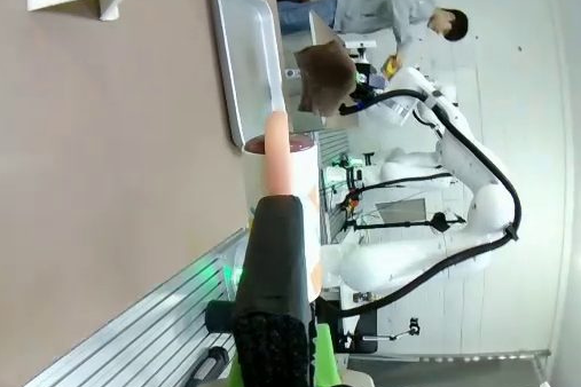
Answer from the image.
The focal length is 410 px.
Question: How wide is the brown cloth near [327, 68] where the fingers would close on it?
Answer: 11 centimetres

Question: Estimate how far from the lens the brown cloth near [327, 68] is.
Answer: 79 centimetres

